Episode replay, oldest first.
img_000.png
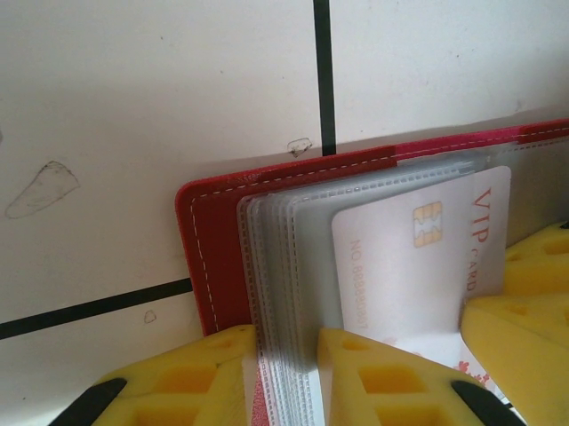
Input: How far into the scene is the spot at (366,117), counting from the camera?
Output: 9.1 centimetres.
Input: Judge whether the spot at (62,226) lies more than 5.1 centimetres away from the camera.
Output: Yes.
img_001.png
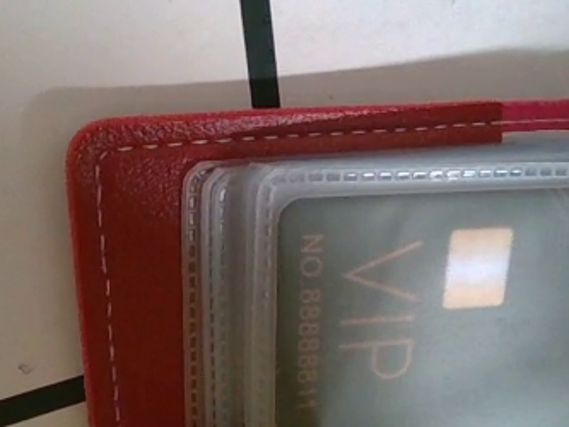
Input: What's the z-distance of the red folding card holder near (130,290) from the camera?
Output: 8.1 centimetres.
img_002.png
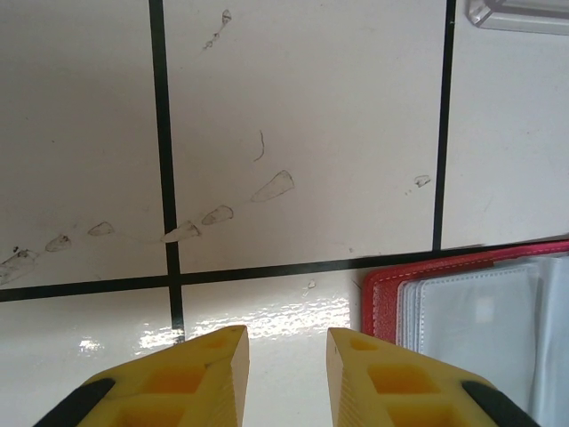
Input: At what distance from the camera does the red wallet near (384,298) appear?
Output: 12.9 centimetres.
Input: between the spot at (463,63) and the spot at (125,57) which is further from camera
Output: The spot at (463,63).
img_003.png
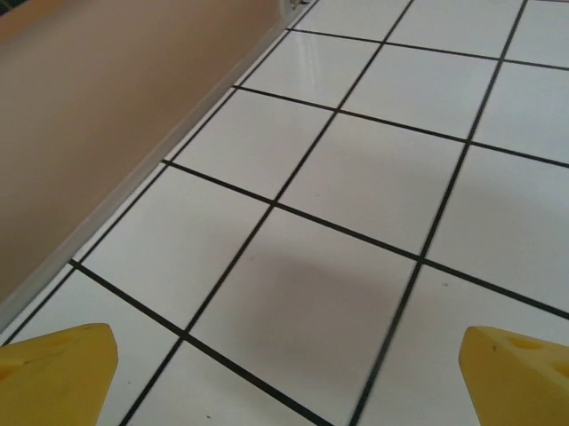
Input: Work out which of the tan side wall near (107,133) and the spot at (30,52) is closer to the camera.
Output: The spot at (30,52).
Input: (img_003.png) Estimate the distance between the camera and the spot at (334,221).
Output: 22.6 centimetres.
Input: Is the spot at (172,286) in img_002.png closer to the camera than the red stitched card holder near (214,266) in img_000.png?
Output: No.
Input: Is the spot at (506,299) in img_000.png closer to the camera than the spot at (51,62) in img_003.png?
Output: Yes.
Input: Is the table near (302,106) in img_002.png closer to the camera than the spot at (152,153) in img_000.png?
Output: No.
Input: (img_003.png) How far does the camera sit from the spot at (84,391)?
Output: 8.1 centimetres.
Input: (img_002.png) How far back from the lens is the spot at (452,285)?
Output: 13.3 centimetres.
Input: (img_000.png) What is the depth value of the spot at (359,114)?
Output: 9.0 centimetres.
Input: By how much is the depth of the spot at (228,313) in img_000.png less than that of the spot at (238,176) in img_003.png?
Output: 17.4 centimetres.
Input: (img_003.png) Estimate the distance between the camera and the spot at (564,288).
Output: 17.9 centimetres.
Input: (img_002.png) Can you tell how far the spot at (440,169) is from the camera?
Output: 13.3 centimetres.
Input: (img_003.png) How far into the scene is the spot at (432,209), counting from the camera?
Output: 21.8 centimetres.
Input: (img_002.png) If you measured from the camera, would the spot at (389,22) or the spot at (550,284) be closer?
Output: The spot at (389,22).
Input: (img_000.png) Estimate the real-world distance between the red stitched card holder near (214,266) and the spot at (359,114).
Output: 5.3 centimetres.
